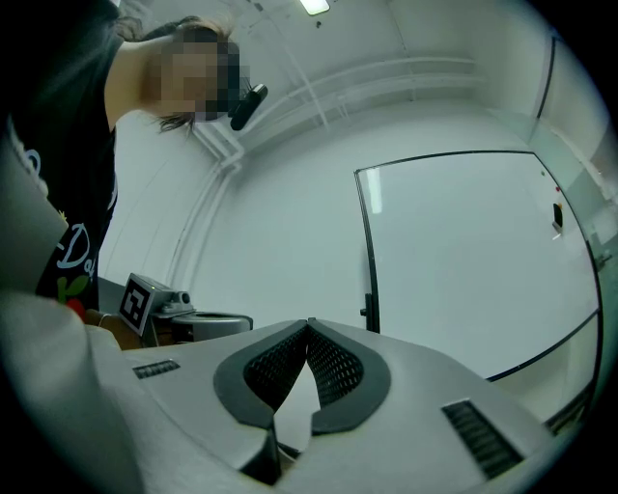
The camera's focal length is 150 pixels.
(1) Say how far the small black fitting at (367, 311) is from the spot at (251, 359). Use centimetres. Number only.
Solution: 37.8
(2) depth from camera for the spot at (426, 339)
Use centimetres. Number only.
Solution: 27.4
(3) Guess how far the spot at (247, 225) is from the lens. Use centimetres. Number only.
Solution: 133.3
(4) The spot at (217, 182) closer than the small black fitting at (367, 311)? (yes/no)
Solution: No
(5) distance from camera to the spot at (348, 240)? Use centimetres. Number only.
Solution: 83.8
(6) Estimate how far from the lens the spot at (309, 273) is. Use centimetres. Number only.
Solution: 88.1
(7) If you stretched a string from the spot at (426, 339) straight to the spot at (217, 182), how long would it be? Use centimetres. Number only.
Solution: 208.2
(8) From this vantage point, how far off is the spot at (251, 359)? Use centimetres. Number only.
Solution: 6.3
